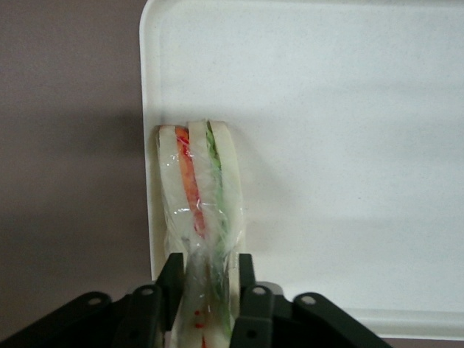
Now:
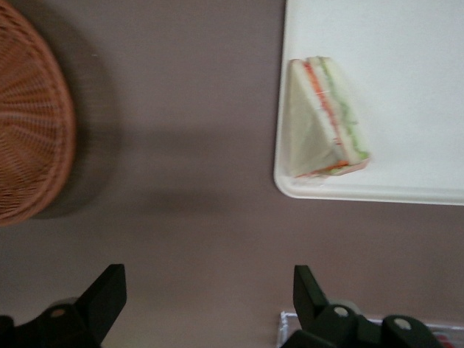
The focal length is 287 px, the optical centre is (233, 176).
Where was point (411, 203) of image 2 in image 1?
hidden
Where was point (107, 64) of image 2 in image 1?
out of view
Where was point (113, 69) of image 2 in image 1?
out of view
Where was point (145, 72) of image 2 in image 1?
out of view
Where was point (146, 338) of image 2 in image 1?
out of view
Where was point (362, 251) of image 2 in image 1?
out of view
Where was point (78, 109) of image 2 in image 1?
out of view
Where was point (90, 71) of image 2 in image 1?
out of view
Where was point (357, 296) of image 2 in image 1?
out of view
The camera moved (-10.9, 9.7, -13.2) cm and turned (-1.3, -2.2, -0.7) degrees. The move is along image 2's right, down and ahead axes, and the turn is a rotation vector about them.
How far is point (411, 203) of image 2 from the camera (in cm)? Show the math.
Match in image 1: hidden, so can't triangulate
Depth by eye ≈ 38.4 cm
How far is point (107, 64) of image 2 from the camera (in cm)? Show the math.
Match in image 1: out of view, so can't triangulate
Depth by eye ≈ 35.5 cm
